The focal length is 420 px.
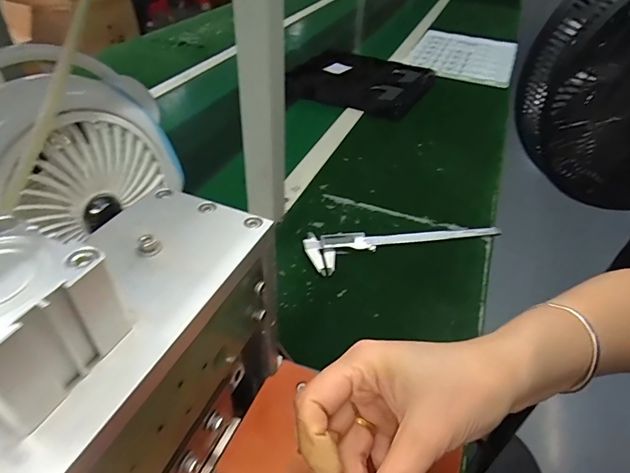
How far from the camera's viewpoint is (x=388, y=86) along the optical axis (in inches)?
37.58

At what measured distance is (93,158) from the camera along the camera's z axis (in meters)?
0.376

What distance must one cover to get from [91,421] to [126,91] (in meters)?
0.346

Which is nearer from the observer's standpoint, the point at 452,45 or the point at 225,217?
the point at 225,217

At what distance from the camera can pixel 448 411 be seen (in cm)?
20.2

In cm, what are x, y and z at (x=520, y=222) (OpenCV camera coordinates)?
(33.2, -2.2, 67.6)

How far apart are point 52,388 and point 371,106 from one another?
0.915 meters

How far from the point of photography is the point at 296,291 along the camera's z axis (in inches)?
20.40

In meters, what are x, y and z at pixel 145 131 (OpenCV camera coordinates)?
(-0.172, -0.106, 0.425)

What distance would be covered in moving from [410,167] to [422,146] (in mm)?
85

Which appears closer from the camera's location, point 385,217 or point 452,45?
point 385,217

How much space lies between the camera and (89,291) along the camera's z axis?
14.4 centimetres

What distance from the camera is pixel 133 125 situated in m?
0.408

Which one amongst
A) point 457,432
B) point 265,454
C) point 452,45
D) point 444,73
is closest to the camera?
point 457,432

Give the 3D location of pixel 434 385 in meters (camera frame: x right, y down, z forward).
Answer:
(0.059, 0.073, 0.207)

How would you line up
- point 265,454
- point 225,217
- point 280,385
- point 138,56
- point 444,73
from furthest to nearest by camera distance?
1. point 444,73
2. point 138,56
3. point 280,385
4. point 265,454
5. point 225,217

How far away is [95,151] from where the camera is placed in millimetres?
376

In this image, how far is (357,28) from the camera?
7.450ft

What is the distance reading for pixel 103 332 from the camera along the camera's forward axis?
15.8 centimetres

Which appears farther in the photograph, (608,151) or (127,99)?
(608,151)

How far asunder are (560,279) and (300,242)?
1.552ft

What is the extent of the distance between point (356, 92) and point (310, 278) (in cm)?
59.5

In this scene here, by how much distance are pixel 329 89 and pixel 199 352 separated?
2.962ft
